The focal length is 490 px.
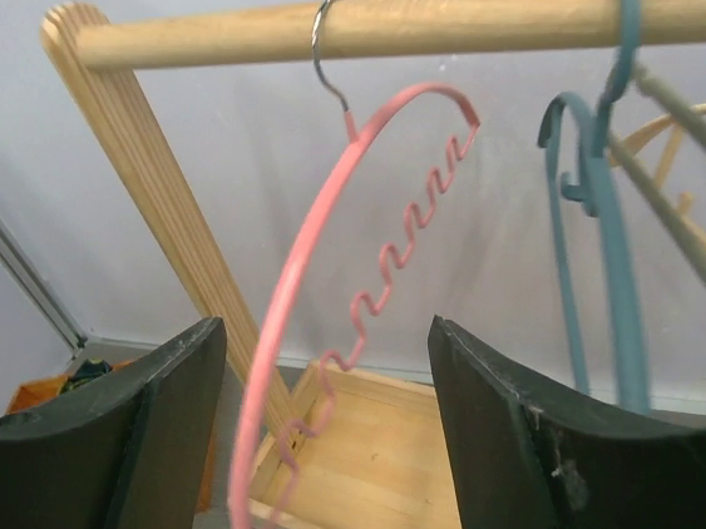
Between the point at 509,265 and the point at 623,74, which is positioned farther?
the point at 509,265

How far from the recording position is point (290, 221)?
644 mm

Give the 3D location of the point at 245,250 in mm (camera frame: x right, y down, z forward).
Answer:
(-154, -20, 699)

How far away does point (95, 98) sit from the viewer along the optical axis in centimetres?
32.5

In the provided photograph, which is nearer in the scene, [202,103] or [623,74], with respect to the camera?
[623,74]

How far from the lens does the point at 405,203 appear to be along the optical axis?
22.93 inches

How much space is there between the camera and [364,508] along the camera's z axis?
607 mm

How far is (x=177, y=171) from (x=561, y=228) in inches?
15.86

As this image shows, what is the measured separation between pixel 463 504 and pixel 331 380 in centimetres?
64.1

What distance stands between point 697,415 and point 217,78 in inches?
28.83

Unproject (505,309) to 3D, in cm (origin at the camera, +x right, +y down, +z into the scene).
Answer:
(20.0, 5.8, 65.1)

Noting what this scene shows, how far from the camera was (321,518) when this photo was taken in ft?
1.985

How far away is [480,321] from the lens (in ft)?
2.216

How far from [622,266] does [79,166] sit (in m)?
0.693

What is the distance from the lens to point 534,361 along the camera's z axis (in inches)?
27.60

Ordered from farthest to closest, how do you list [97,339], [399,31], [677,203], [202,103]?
[97,339] → [202,103] → [677,203] → [399,31]

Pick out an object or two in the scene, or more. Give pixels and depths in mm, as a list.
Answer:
- wooden rail (465, 15): 213 mm

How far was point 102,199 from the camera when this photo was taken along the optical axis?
2.302ft
